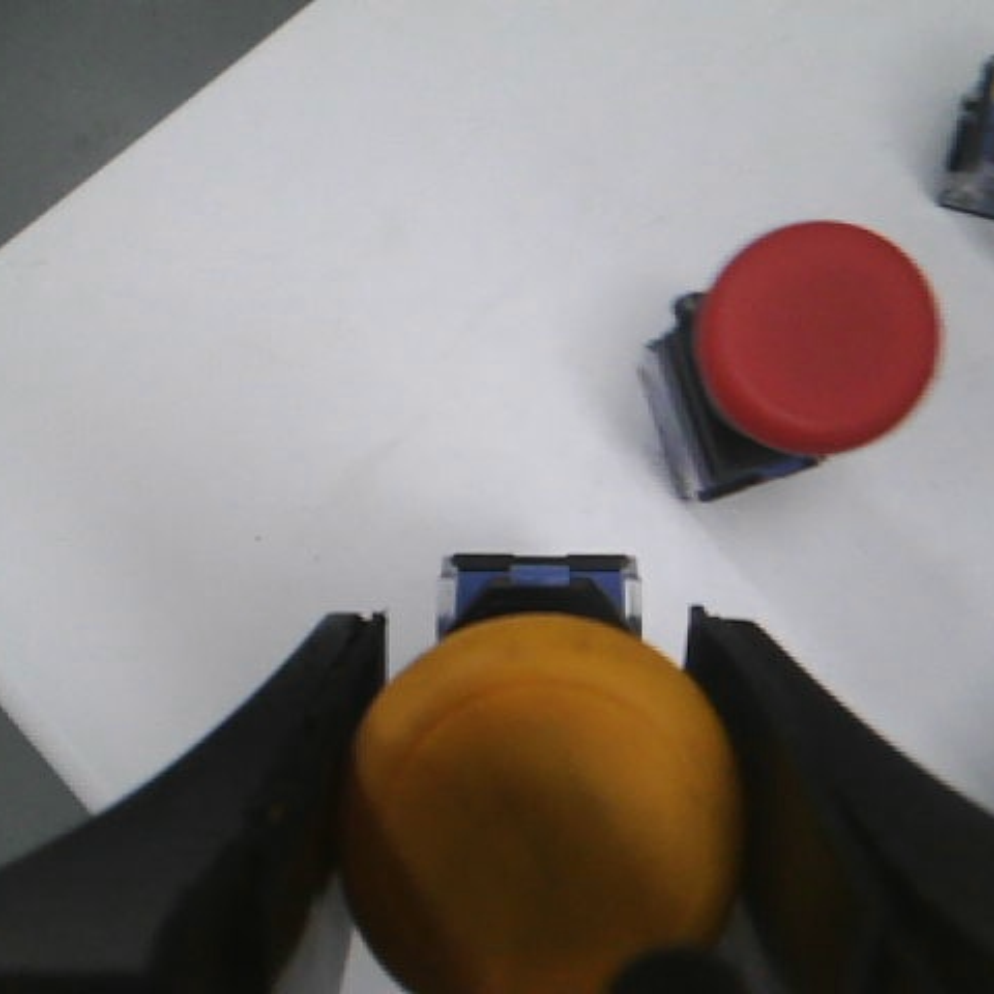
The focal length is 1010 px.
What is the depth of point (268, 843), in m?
0.08
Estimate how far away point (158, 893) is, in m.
0.06
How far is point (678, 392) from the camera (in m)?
0.20
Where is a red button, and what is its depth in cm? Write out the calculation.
Position in the image: (819, 326)
Endpoints: (702, 376), (932, 300)
Size in pixels = √((932 - 702)² + (376 - 300)²) = 242 px
True size ≈ 3.8 cm
Depth = focal length × true size / size in pixels = 1010 × 3.8 / 242 = 15.9 cm
